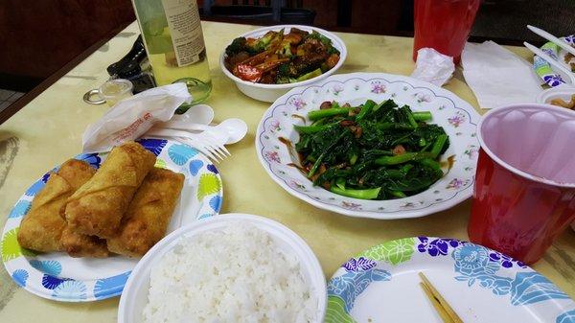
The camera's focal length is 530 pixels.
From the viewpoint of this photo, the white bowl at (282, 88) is seventy centimetres away.
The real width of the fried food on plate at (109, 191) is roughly four centimetres.
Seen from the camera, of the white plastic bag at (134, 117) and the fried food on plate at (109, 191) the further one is the white plastic bag.
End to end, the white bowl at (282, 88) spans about fifteen centimetres.
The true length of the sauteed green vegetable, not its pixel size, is seventeen centimetres.
